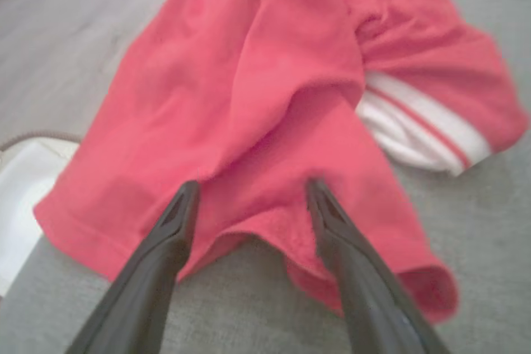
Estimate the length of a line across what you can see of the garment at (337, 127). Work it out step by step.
True size ≈ 21.2 cm
Endpoints: (108, 94), (498, 150)
Size in the image = √((498 - 108)² + (150 - 94)²) = 394 px
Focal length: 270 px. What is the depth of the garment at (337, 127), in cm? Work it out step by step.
Depth = focal length · true size / size in the image = 270 · 21.2 / 394 = 14.5 cm
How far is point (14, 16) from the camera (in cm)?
100.5
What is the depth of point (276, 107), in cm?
11.0
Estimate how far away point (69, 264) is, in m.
0.133
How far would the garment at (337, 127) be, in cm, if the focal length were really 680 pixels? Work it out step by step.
Depth = focal length · true size / size in the image = 680 · 21.2 / 394 = 36.6 cm
